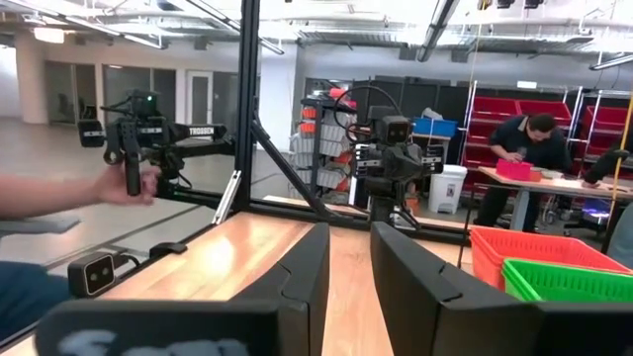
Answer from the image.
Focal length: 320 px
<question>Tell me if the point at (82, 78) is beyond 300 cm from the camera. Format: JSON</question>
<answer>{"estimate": true}</answer>
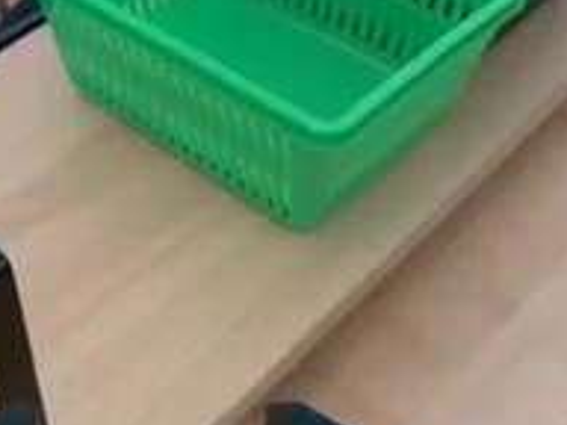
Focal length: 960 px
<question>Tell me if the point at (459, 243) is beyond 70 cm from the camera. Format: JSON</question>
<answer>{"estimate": false}</answer>
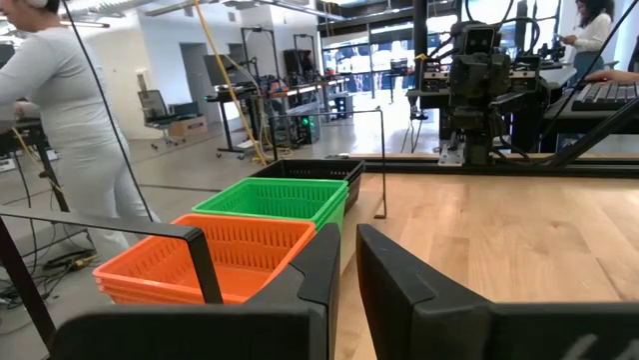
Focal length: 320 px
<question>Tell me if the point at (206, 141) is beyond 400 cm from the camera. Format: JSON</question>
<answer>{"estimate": true}</answer>
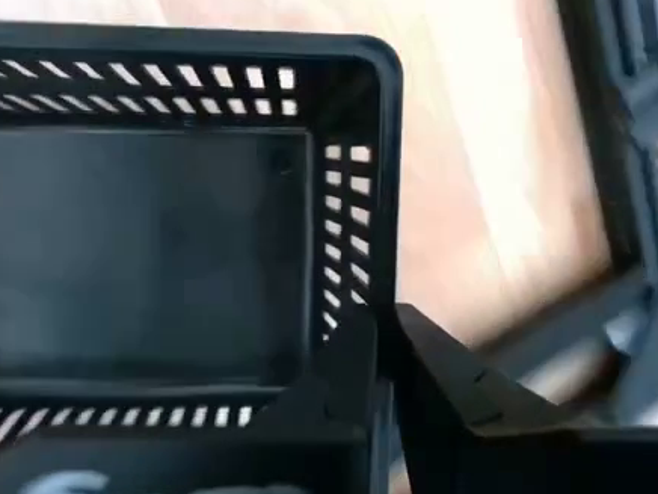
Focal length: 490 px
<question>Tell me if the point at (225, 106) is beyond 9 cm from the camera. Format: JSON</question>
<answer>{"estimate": true}</answer>
